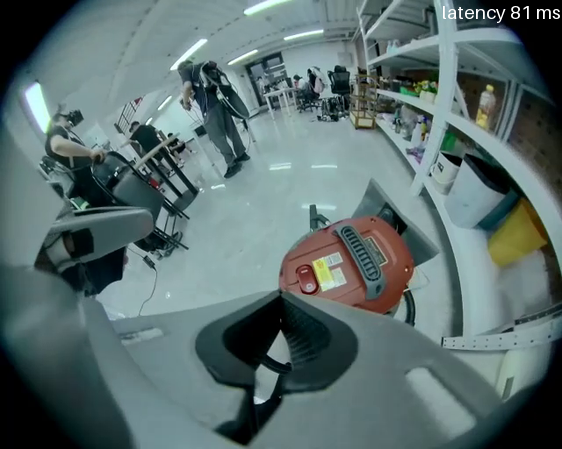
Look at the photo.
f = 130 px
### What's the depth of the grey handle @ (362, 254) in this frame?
About 18.7 centimeters

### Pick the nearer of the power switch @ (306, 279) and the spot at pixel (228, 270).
The power switch @ (306, 279)

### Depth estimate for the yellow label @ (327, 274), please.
About 22.3 centimeters

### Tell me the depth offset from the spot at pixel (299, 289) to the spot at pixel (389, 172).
About 67.9 centimeters

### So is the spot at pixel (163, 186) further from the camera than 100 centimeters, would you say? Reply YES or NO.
YES

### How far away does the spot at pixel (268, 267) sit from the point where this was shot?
About 73.0 centimeters

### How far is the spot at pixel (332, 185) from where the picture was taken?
About 96.8 centimeters

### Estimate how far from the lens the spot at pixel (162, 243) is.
About 100.6 centimeters

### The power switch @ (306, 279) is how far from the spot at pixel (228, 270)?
About 69.7 centimeters

